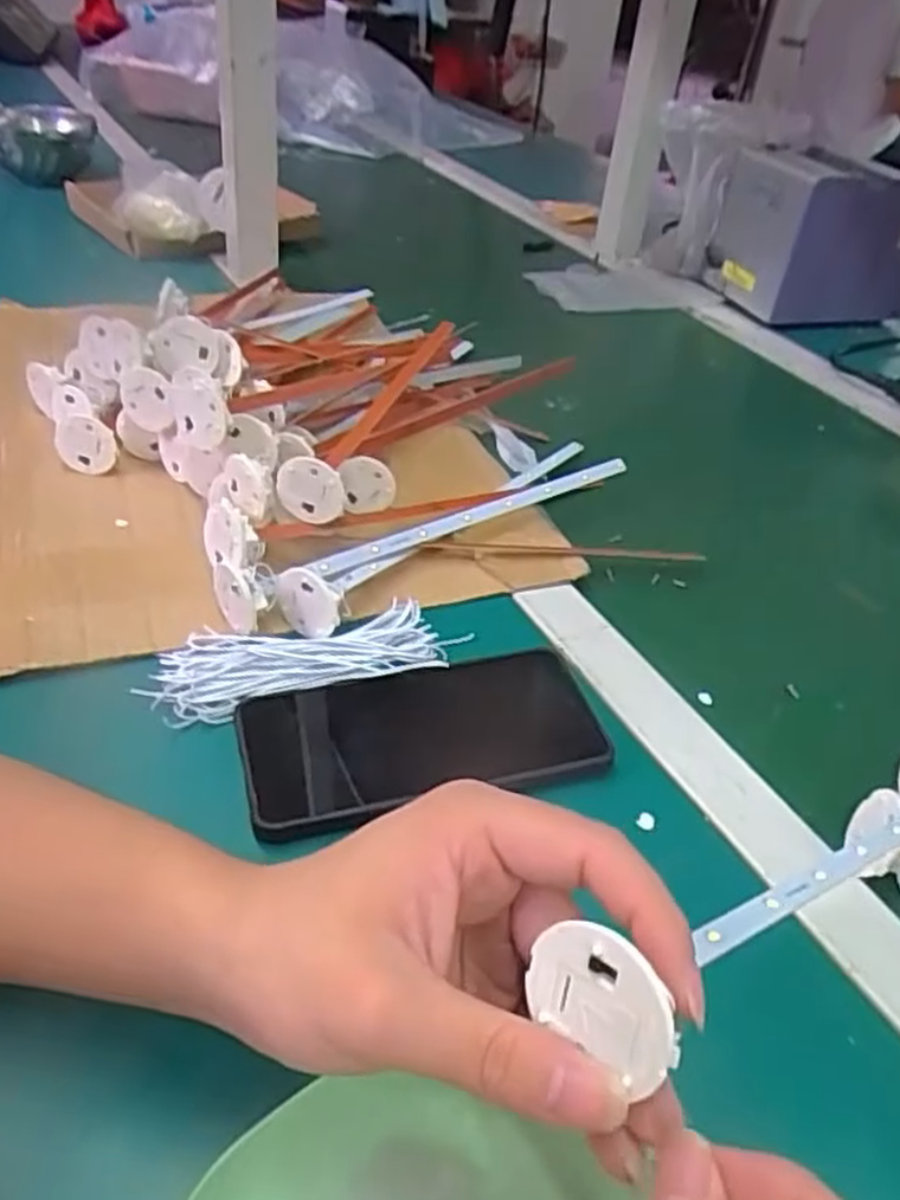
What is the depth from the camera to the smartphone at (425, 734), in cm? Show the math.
Edges: (245, 778), (591, 709)
Actual size across the view ~ 16.8 cm
Size in pixels = sqrt((591 - 245)**2 + (778 - 709)**2) = 353 px
Focal length ~ 890 px
Depth = focal length * actual size / size in pixels = 890 * 16.8 / 353 = 42.4 cm
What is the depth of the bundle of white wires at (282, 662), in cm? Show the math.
Edges: (165, 714), (473, 634)
Actual size across the view ~ 15.8 cm
Size in pixels = sqrt((473 - 165)**2 + (714 - 634)**2) = 318 px
Depth = focal length * actual size / size in pixels = 890 * 15.8 / 318 = 44.2 cm
